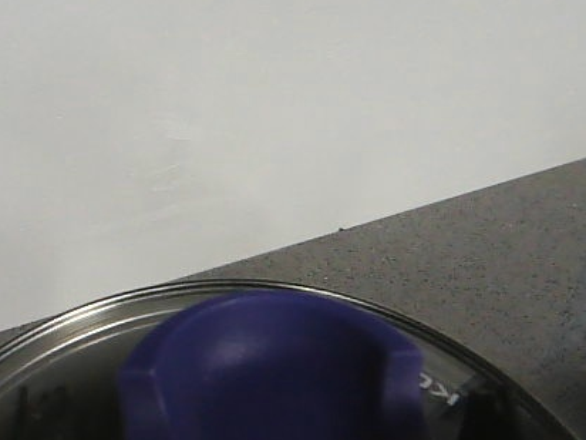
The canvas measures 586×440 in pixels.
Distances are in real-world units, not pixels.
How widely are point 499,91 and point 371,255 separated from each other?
0.527ft

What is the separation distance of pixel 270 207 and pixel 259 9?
13.4 cm

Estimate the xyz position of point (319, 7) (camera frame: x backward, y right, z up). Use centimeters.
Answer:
(-39.7, 1.5, 11.8)

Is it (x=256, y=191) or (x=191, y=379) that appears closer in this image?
(x=191, y=379)

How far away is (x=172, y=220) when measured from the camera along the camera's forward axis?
0.42 meters

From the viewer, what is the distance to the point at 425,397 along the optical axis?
17.8 centimetres

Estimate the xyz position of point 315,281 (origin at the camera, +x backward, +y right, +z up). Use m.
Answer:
(-0.461, 0.015, -0.040)

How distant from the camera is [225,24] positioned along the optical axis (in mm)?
368

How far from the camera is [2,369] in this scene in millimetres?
173

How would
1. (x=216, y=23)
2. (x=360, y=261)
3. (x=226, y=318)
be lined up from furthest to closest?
(x=360, y=261) > (x=216, y=23) > (x=226, y=318)

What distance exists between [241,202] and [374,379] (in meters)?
0.32

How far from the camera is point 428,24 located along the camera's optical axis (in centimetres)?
45.3

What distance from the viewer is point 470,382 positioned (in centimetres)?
19.0

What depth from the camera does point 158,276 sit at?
43.7 cm

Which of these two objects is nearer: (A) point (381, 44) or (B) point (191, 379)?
(B) point (191, 379)

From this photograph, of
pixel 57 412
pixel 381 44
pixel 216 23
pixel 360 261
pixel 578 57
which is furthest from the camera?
pixel 578 57

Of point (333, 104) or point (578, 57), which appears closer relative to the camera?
point (333, 104)

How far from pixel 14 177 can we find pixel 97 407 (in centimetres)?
21.3

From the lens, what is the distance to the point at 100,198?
379 millimetres

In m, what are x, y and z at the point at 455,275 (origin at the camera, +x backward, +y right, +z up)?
(-0.486, 0.112, -0.038)

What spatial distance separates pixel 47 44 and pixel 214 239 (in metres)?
0.17

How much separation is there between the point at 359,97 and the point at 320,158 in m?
0.05

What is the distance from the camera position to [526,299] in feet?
1.55
